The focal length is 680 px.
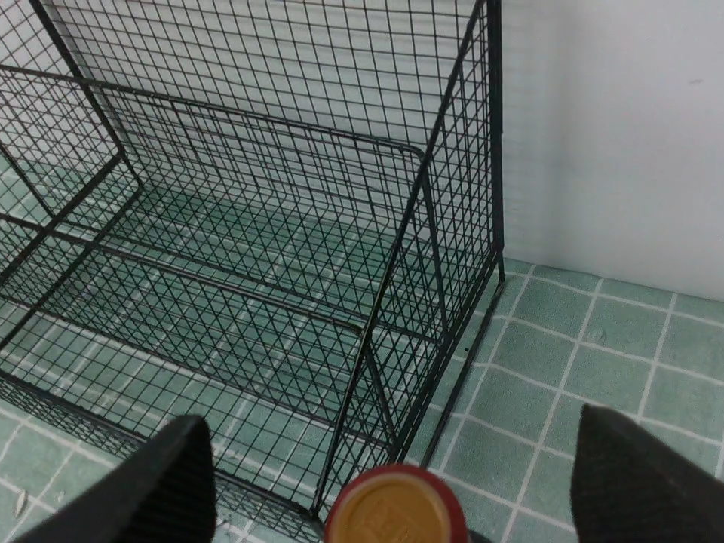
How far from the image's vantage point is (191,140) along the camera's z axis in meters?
0.58

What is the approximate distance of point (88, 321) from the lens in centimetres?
56.0

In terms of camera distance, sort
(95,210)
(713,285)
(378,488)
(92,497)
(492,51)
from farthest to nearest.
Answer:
(95,210)
(713,285)
(492,51)
(378,488)
(92,497)

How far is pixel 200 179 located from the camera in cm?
60.3

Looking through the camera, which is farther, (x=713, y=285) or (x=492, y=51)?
(x=713, y=285)

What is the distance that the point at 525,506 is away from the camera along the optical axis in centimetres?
39.5

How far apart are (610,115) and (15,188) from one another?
1.945 ft

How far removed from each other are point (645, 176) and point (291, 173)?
272 mm

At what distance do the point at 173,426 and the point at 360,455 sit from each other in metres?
0.34

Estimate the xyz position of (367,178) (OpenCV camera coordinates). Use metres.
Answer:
(0.004, -0.071, 0.522)

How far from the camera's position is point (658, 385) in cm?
42.9

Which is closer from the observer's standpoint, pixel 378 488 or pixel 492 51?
pixel 378 488

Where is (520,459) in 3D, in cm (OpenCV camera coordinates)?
(9.6, 11.4, 41.4)

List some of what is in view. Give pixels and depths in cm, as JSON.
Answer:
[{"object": "cap", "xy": [389, 508], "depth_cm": 16.1}]

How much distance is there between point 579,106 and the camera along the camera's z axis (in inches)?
15.40

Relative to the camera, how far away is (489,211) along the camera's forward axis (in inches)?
17.86

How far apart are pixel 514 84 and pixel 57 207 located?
0.47 meters

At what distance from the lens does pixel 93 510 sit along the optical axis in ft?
0.27
